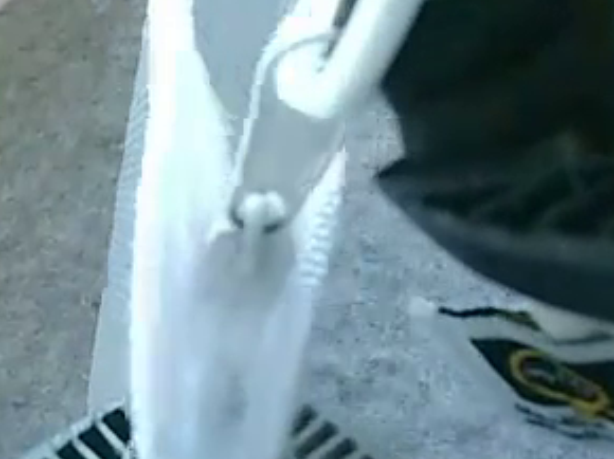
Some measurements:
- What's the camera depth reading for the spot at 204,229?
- Close to 3.7 inches.
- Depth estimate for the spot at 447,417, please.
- It's 11.6 inches away.
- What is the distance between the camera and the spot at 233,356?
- Approximately 3.7 inches.
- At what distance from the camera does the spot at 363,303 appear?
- It's roughly 13.0 inches from the lens.
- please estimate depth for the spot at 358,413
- Somewhere near 11.9 inches.
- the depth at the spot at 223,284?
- Its depth is about 3.7 inches.
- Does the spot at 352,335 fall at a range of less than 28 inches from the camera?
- Yep.
